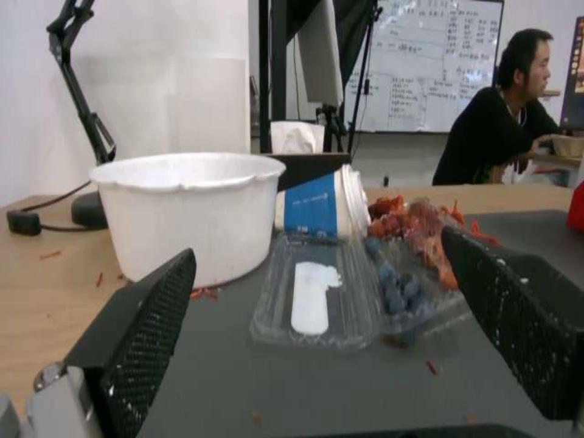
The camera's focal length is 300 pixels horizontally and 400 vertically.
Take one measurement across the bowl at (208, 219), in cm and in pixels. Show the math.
Physical size ~ 18.2 cm
Edges: (107, 219), (273, 219)
Size in the image = 273 - 107 = 166 px
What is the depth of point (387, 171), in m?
2.97
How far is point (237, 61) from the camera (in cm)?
64.7
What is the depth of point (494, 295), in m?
0.09
